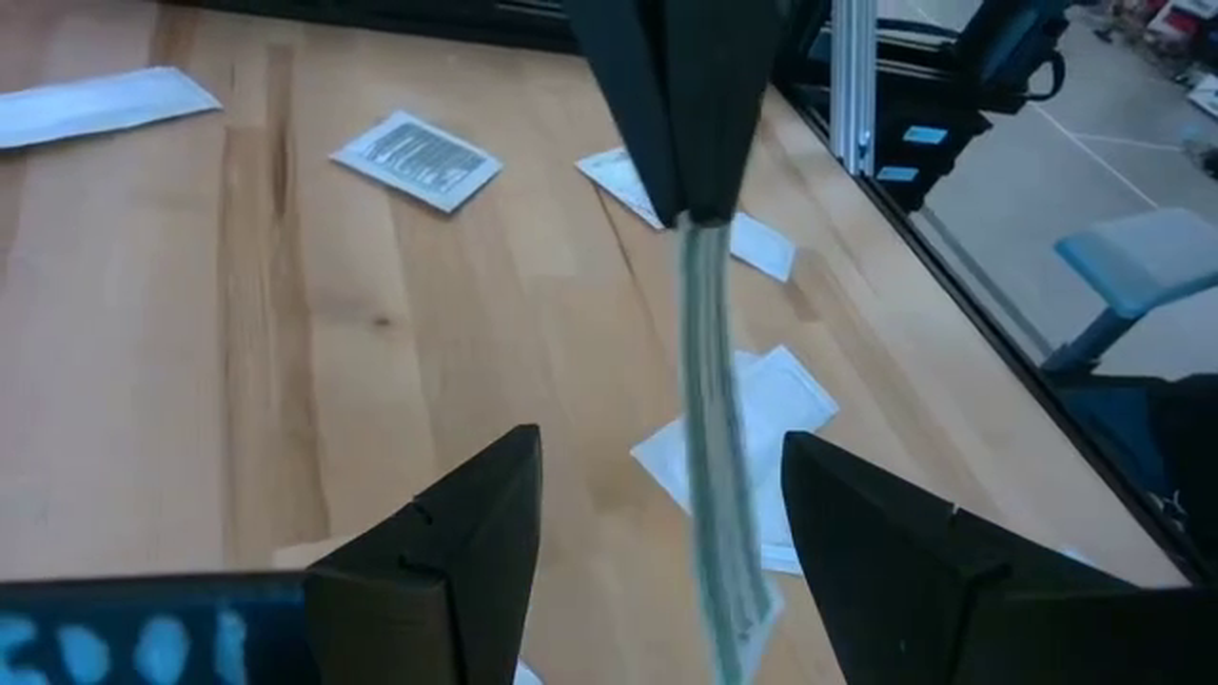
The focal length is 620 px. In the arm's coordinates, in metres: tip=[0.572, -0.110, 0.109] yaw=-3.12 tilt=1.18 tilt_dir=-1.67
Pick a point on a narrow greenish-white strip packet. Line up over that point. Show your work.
Narrow greenish-white strip packet: at (714, 429)
Spot straight below the gripper: (671, 455)
Gap right in the image ≈ 0.002 m
Gap up in the image ≈ -0.006 m (measured in the arm's xy plane; from this camera angle, the point appears above the landing spot)
Image right, in the arm's axes = (cos(yaw), sin(yaw)) = (cos(-3.12), sin(-3.12)) = (-1.000, -0.022)
Image up, in the arm's axes = (-sin(yaw), cos(yaw)) = (0.022, -1.000)
Move = gap right × image right + gap up × image up = 0.002 × (-1.000, -0.022) + (-0.006) × (0.022, -1.000) = (-0.002, 0.006) m
Goal = tip + move = (0.572, -0.110) + (-0.002, 0.006) = (0.570, -0.104) m
Distance to move = √((-0.002)² + 0.006²) = 0.006 m
Already lined up (within 0.02 m)? 0.006 < 0.02, so yes
